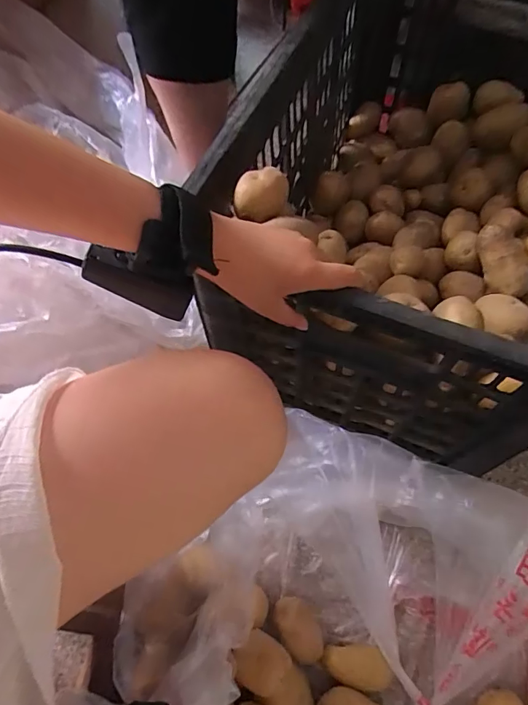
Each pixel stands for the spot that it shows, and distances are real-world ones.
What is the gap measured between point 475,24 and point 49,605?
71.0cm

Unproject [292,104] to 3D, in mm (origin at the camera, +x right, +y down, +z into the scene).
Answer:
(31, -232, 452)

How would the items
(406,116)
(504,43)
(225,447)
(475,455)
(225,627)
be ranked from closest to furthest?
(225,447) → (225,627) → (475,455) → (504,43) → (406,116)

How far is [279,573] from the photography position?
18.76 inches

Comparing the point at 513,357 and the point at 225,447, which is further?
the point at 513,357

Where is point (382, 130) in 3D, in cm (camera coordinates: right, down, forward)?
(17.5, -31.2, 66.4)

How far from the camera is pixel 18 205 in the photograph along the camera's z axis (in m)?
0.237

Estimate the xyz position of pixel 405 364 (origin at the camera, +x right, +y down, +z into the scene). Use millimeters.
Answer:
(118, 12, 354)

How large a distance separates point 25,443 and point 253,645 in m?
0.302

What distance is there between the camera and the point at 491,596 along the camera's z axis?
1.225ft

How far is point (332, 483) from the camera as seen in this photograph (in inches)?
18.06

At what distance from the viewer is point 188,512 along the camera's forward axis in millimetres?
240

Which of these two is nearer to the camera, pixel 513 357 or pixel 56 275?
pixel 513 357

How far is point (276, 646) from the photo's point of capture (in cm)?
38.7

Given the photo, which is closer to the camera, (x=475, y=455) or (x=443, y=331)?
(x=443, y=331)

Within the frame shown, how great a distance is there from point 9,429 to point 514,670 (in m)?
0.532

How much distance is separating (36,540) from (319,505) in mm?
328

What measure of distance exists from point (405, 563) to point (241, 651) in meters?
0.203

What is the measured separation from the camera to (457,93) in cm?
58.6

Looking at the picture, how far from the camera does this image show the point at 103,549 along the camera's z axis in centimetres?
23.4

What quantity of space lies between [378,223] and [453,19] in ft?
0.817

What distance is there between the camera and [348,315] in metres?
0.309

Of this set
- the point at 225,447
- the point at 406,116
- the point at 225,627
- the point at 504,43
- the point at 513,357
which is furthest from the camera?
the point at 406,116
